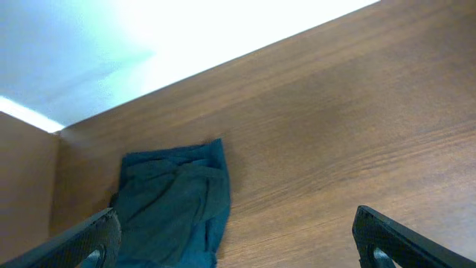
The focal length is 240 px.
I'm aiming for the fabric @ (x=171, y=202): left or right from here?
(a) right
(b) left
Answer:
b
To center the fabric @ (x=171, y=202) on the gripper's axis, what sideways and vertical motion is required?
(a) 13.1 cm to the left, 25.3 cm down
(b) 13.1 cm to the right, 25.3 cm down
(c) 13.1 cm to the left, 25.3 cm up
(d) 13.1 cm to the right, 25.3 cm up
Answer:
a
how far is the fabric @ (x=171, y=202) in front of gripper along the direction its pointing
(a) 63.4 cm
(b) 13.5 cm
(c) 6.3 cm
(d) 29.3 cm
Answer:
d
